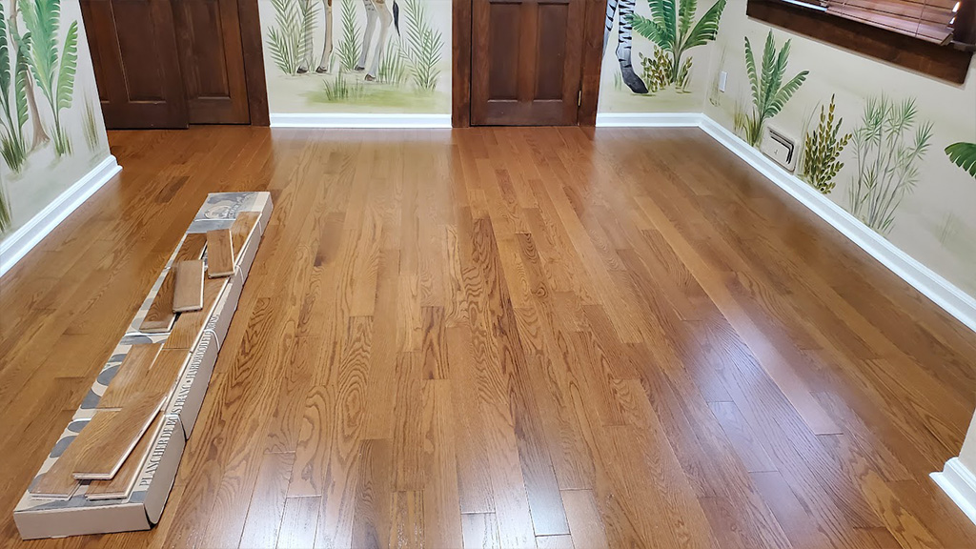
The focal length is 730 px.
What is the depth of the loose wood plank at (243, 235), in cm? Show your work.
Endpoints: (258, 213), (233, 263)
Real size ≈ 21.7 cm
Size in pixels = √((258 − 233)² + (263 − 213)²) = 56 px
Distance = focal length × real size ÷ size in pixels = 730 × 21.7 ÷ 56 = 282.9 cm
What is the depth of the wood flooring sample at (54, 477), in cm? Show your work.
Endpoints: (70, 455), (33, 496)
Real size ≈ 12.4 cm
Size in pixels = √((70 − 33)² + (496 − 455)²) = 55 px
Distance = focal length × real size ÷ size in pixels = 730 × 12.4 ÷ 55 = 164.6 cm
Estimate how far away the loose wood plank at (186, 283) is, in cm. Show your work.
Endpoints: (189, 260), (186, 312)
Real size ≈ 17.2 cm
Size in pixels = √((189 − 186)² + (312 − 260)²) = 52 px
Distance = focal length × real size ÷ size in pixels = 730 × 17.2 ÷ 52 = 241.5 cm
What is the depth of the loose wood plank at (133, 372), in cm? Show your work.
Endpoints: (149, 343), (109, 409)
Real size ≈ 20.9 cm
Size in pixels = √((149 − 109)² + (409 − 343)²) = 77 px
Distance = focal length × real size ÷ size in pixels = 730 × 20.9 ÷ 77 = 198.1 cm
